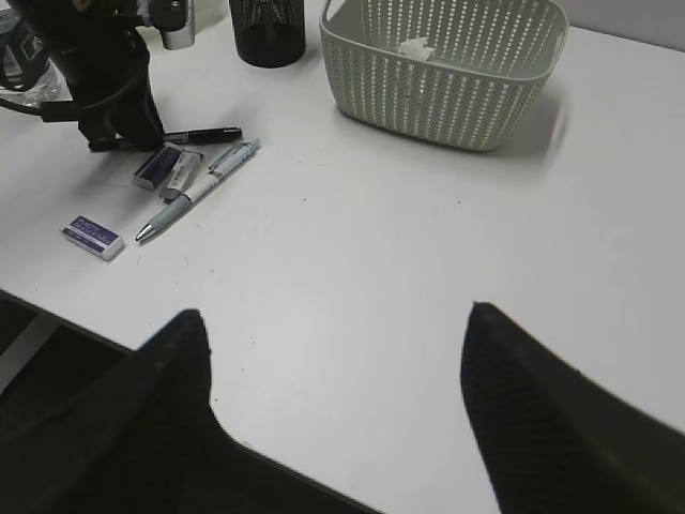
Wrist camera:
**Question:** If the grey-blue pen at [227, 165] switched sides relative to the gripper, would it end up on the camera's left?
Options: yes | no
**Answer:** no

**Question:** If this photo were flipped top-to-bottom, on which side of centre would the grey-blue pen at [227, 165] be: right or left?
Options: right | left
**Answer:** left

